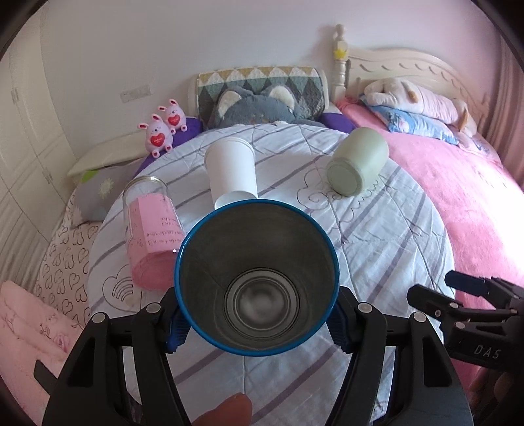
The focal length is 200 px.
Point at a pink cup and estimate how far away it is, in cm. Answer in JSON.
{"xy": [155, 235], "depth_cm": 16.0}
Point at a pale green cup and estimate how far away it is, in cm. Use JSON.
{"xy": [361, 156], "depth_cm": 23.6}
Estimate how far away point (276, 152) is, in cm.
34.9
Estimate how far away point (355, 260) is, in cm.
19.5
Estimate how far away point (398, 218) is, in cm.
22.9
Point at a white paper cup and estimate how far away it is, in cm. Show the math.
Pixel: (230, 157)
Opposite edges: (209, 175), (254, 165)
Size in pixels = √((254 - 209)² + (175 - 165)²) = 46 px
Real size ≈ 5.9 cm
Distance from the camera = focal length × real size / size in pixels = 200 × 5.9 / 46 = 25.7 cm
